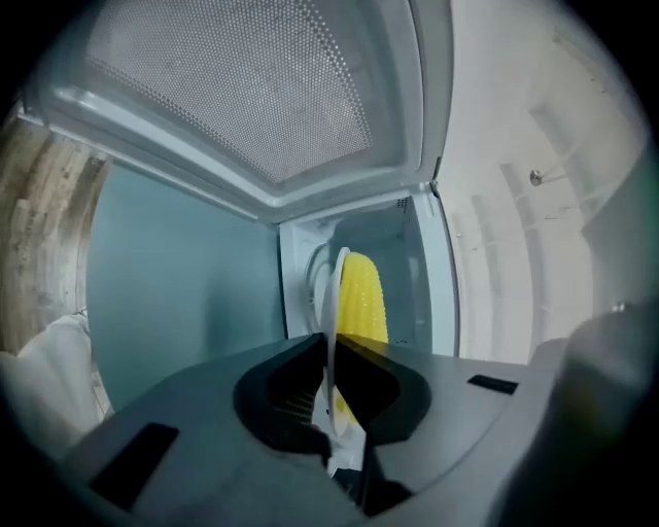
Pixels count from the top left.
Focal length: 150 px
Input: Assess if point (221, 222) is at a larger distance from the camera than point (297, 217).
Output: Nope.
Input: Tell me which of point (409, 265) and point (263, 213) is more distant from the lens.
Output: Point (409, 265).
Input: Which one is closer up, point (244, 144) or point (188, 215)?
Output: Point (244, 144).
Input: Looking at this photo, what's the depth of point (342, 116) in metres? Roughly is fine.
Output: Roughly 0.09 metres.
Input: Please determine how far apart point (297, 217) and point (342, 116) are. I need it in metres. Roughly is fine.
Output: Roughly 0.16 metres.
